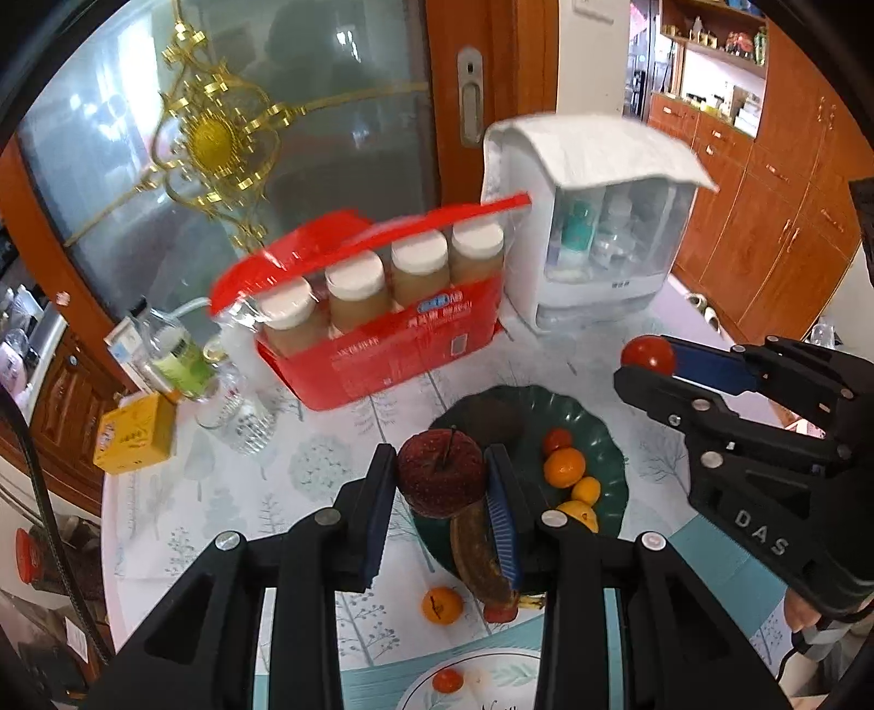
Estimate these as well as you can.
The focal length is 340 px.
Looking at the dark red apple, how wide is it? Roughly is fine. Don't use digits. Twenty-nine millimetres.
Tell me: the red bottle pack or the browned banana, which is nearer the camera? The browned banana.
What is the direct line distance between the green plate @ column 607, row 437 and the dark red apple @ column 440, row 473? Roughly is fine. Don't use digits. Three hundred twenty-three millimetres.
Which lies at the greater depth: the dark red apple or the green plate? The green plate.
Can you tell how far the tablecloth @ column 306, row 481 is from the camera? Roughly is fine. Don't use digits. Three hundred seventy-three millimetres.
